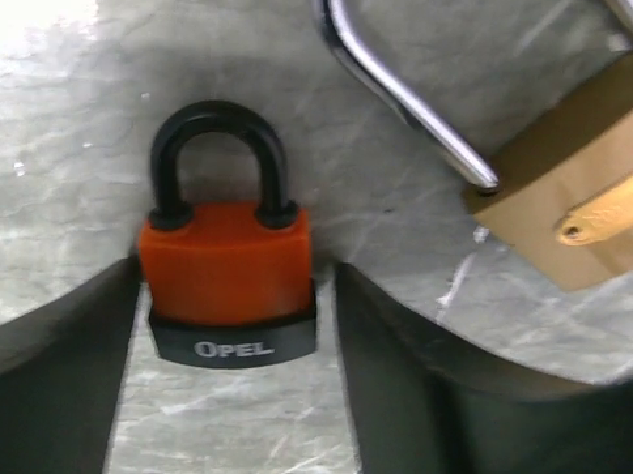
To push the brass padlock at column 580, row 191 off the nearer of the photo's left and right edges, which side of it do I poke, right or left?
Left
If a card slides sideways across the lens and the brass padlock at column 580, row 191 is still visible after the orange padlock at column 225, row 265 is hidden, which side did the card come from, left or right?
Left
